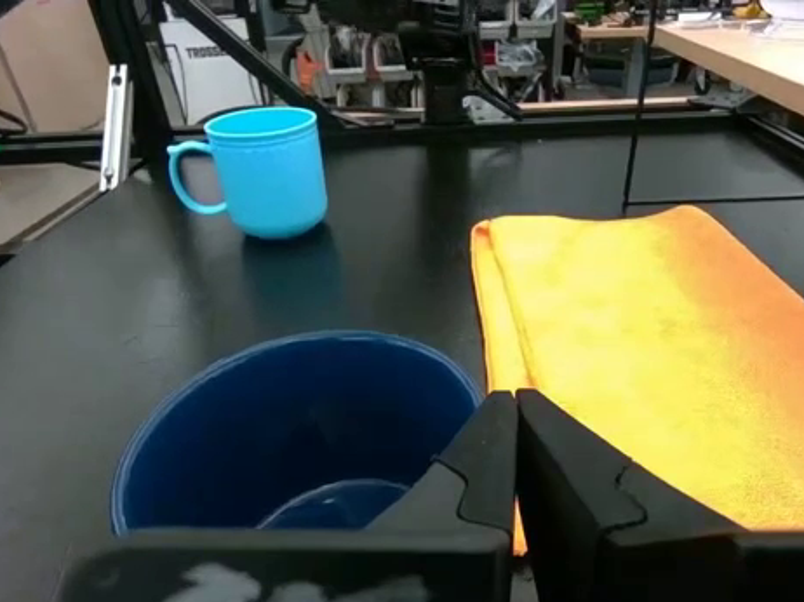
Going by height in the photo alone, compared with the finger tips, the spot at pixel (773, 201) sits higher.
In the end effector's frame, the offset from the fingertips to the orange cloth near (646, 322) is 0.105 m to the right, 0.072 m down and 0.228 m forward.
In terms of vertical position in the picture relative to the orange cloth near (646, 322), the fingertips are further down.
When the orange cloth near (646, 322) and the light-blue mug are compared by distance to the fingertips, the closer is the orange cloth.
